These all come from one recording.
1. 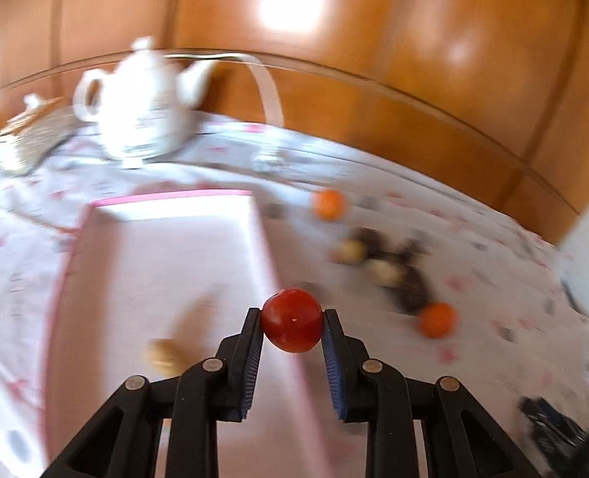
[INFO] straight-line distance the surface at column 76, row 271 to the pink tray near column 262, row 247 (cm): 19.0
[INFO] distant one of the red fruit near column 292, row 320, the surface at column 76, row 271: surface at column 76, row 271
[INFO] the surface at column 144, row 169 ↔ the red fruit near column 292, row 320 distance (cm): 34.0
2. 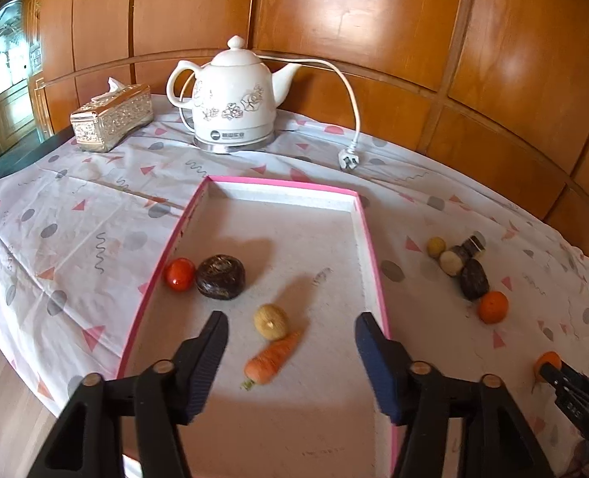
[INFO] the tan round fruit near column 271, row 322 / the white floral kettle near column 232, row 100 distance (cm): 32.8
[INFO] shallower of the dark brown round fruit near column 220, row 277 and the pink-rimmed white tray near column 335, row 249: dark brown round fruit
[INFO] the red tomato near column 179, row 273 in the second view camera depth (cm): 19.9
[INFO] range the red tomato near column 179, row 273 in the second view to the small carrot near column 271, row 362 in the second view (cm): 10.3
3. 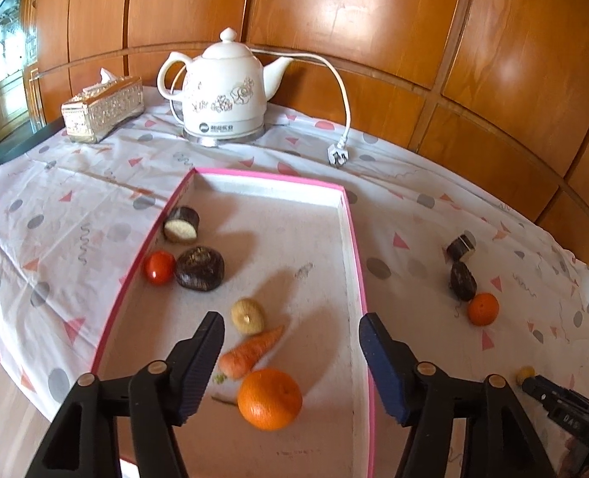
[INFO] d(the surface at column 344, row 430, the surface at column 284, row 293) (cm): 12.4
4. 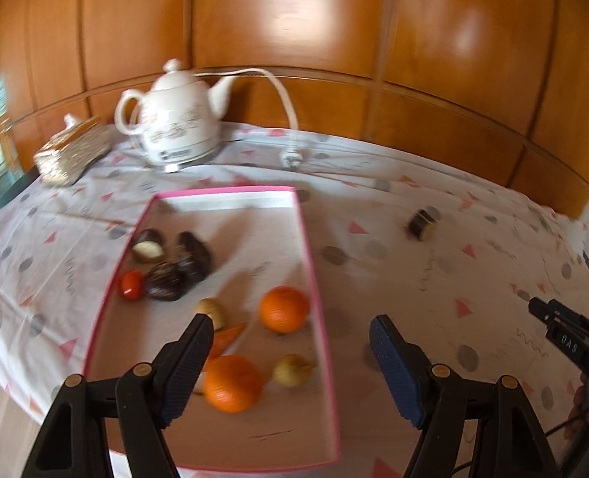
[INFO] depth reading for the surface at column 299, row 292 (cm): 20.2
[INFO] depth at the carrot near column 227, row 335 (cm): 19.0
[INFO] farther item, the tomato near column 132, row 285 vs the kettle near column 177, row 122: kettle
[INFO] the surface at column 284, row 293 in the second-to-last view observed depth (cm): 22.0
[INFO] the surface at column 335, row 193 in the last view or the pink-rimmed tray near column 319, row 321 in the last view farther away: surface at column 335, row 193 in the last view
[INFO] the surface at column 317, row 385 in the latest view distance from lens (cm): 17.5
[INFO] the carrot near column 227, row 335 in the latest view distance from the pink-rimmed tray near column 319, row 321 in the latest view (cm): 7.3
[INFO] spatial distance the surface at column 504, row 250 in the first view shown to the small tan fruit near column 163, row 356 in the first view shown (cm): 54.5
